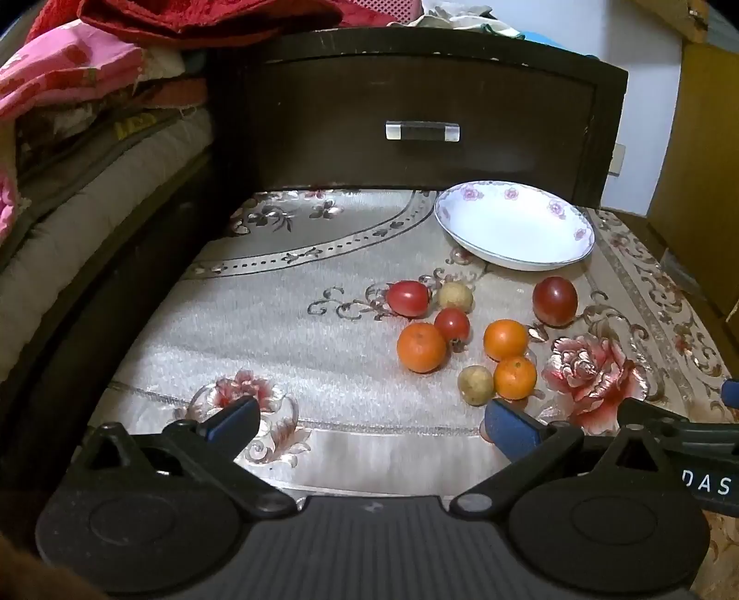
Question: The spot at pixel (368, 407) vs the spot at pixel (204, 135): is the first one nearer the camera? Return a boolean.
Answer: true

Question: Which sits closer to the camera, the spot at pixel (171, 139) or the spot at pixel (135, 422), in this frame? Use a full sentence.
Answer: Measured from the camera, the closer of the spot at pixel (171, 139) and the spot at pixel (135, 422) is the spot at pixel (135, 422).

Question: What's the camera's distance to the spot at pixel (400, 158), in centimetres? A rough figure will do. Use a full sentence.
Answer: The image puts the spot at pixel (400, 158) at a depth of 41 cm.

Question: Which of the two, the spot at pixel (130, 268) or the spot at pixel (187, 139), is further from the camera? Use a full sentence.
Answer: Given the spot at pixel (130, 268) and the spot at pixel (187, 139), the farther one from the lens is the spot at pixel (187, 139).

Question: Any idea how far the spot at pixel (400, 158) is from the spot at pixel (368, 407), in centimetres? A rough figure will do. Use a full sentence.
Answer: In the real scene, the spot at pixel (400, 158) and the spot at pixel (368, 407) are separated by 33 cm, point to point.

